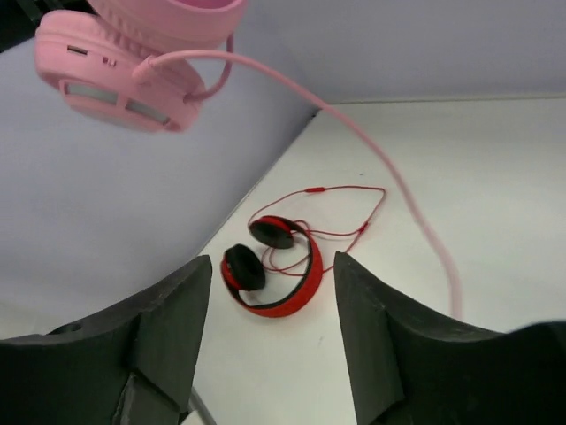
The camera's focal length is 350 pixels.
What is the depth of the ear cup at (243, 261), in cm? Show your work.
Real span: about 8.0 cm
Endpoints: (243, 245), (243, 289)
Apparent span = 289 - 245 = 44 px
Depth = focal length * real span / apparent span = 350 * 8.0 / 44 = 63.6 cm
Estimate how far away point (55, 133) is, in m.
0.68
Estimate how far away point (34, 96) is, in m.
0.65
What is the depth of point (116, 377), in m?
0.07
